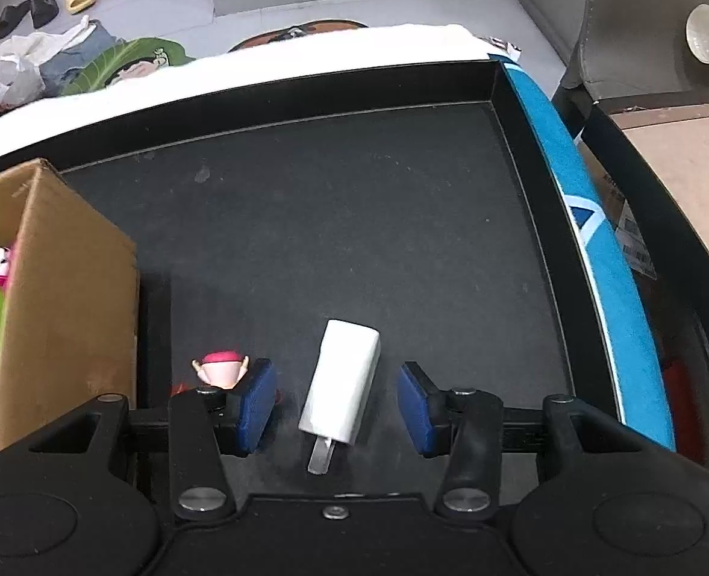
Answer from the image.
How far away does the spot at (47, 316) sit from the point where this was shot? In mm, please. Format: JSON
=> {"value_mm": 139}
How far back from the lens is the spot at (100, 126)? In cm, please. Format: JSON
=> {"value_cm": 25.2}
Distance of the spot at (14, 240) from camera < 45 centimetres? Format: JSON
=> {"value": true}
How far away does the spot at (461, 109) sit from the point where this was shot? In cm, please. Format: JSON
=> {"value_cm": 26.7}
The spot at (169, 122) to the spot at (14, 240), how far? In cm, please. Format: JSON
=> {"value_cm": 12.6}
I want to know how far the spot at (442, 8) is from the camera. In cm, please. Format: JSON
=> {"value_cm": 109.1}
